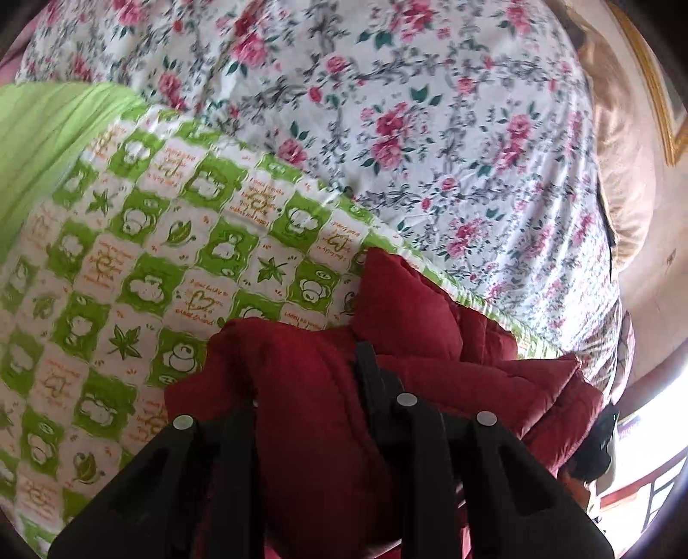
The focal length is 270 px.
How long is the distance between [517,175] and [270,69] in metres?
0.244

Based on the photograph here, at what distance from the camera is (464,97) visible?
15.5 centimetres

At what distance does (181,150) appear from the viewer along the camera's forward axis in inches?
6.92

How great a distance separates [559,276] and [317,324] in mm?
383

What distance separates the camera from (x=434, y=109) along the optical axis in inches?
6.65

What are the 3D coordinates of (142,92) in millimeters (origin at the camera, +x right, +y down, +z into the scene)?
(-181, -180, 154)

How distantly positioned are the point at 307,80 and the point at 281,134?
0.183 feet

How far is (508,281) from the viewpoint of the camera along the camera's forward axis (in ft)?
1.067

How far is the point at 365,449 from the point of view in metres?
0.069

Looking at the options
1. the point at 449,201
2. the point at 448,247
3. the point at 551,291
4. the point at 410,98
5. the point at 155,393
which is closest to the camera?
the point at 155,393

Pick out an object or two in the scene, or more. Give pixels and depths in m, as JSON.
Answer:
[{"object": "flowery sheet", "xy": [430, 129], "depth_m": 0.184}, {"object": "green panda blanket", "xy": [142, 258], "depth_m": 0.160}, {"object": "puffy red jacket", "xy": [318, 413], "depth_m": 0.078}]

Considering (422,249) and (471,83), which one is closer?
(471,83)

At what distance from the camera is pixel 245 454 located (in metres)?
0.057

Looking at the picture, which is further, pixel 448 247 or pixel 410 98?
pixel 448 247

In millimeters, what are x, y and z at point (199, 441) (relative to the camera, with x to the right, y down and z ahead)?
(-40, 49, 62)

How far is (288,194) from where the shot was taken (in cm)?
21.4

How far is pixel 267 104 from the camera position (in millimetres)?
180

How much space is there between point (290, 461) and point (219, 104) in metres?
0.250
